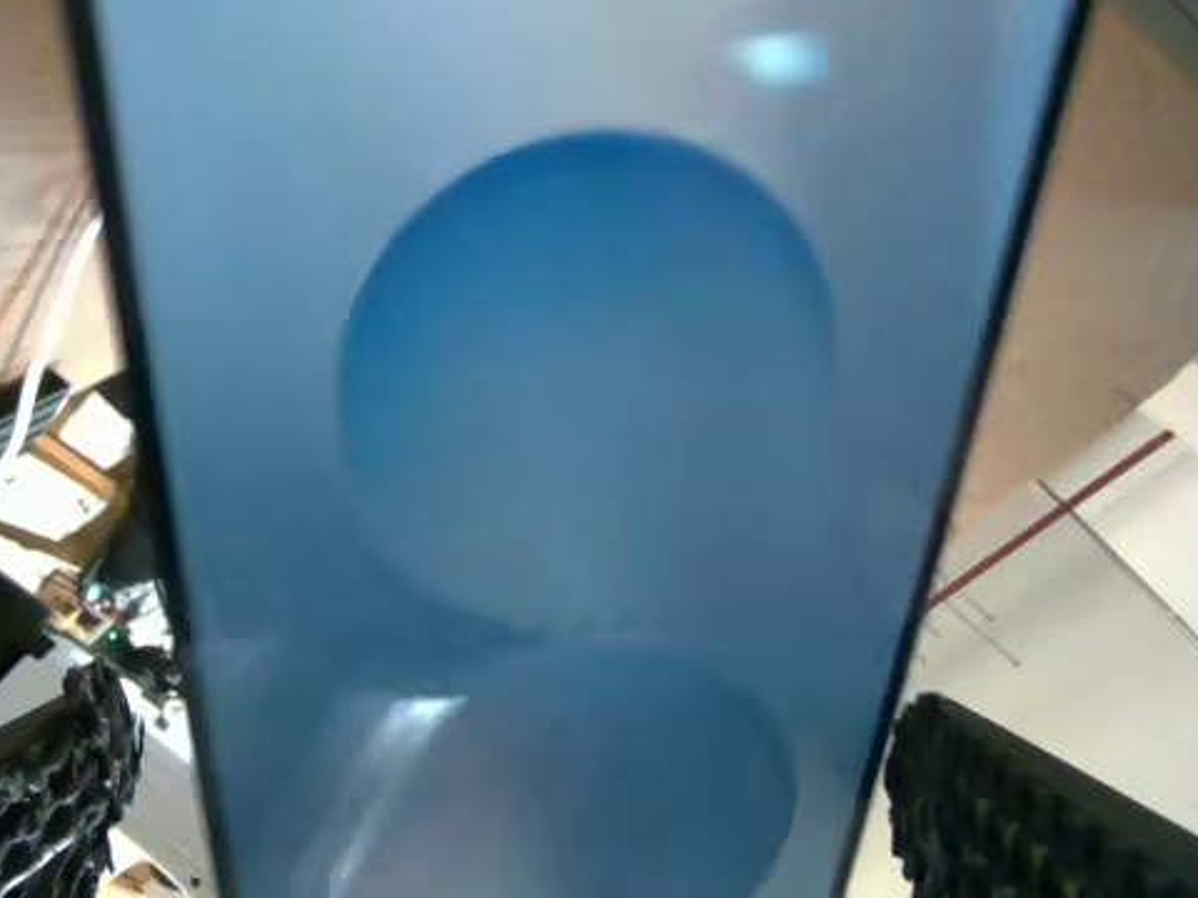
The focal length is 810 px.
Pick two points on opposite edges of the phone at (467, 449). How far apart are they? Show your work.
Actual size ≈ 8.1 cm
Edges: (141, 449), (964, 449)
Apparent size = 964 - 141 = 823 px
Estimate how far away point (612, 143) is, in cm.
6.5
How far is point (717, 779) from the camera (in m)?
0.095
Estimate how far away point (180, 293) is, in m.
0.064
